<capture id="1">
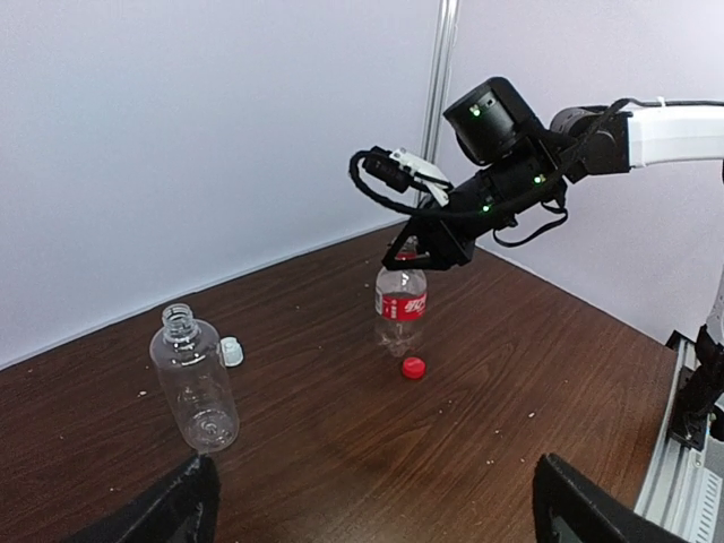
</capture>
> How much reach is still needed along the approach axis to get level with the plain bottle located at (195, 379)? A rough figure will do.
179 mm
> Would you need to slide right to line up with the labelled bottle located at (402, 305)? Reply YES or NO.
YES
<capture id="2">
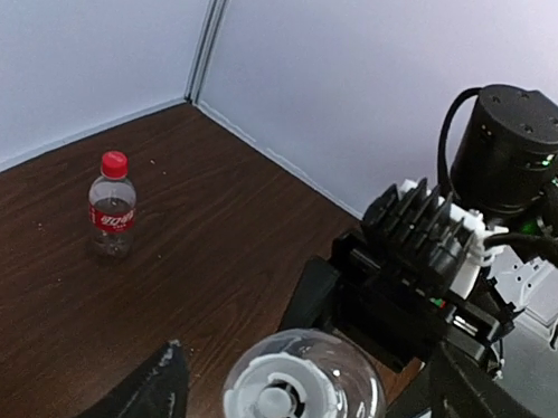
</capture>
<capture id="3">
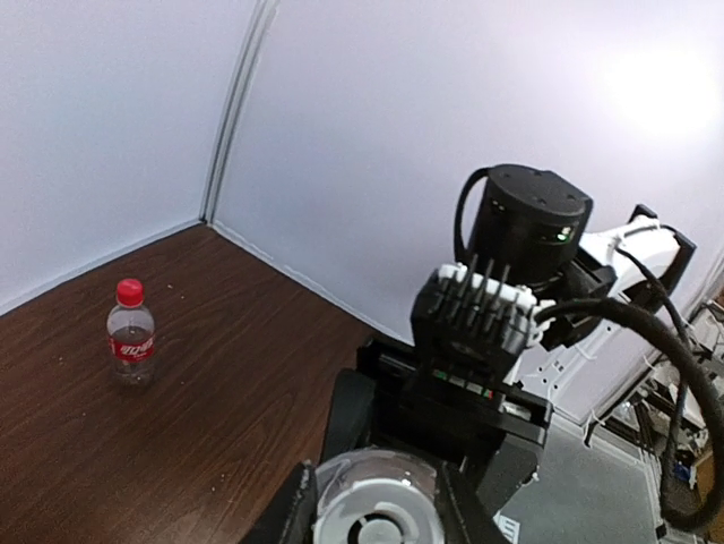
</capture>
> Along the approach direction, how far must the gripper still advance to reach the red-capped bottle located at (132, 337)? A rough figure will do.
255 mm
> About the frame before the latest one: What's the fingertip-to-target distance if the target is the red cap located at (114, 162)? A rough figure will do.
369 mm
